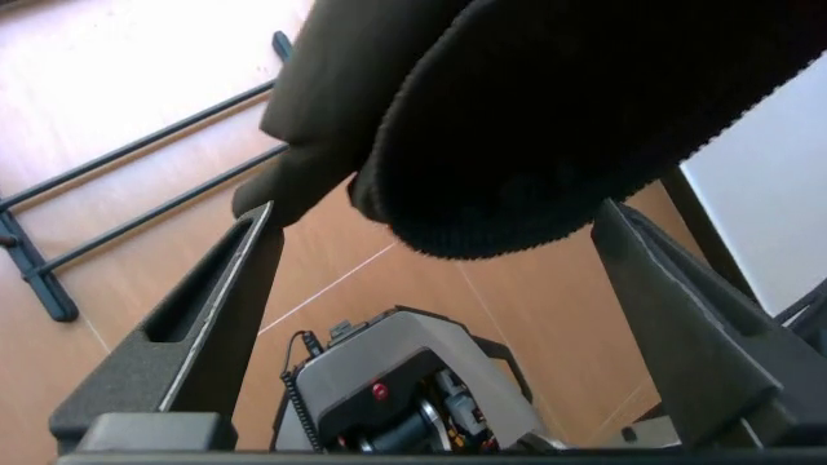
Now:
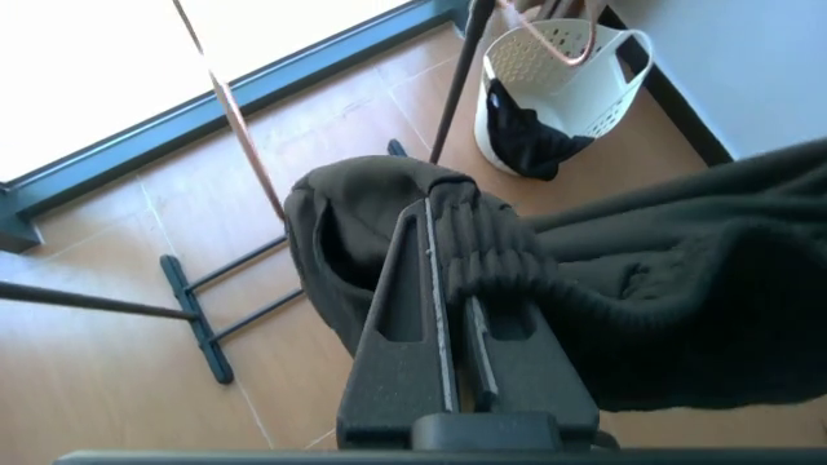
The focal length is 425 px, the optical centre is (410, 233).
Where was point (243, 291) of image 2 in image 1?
[86, 209]
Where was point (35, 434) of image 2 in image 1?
out of view
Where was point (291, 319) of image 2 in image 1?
[157, 239]
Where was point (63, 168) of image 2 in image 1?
out of view
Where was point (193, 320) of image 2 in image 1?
[11, 246]
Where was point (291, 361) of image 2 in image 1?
[155, 291]
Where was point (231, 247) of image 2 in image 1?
[66, 153]
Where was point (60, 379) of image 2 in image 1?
out of view
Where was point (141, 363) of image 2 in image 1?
out of view
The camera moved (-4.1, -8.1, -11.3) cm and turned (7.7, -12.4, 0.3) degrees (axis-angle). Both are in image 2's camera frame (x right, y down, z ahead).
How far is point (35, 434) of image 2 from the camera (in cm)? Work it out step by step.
Match in image 1: out of view, so can't triangulate
Depth ~ 108.4 cm
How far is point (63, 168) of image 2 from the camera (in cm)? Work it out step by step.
Match in image 1: out of view, so can't triangulate
Depth ~ 124.3 cm
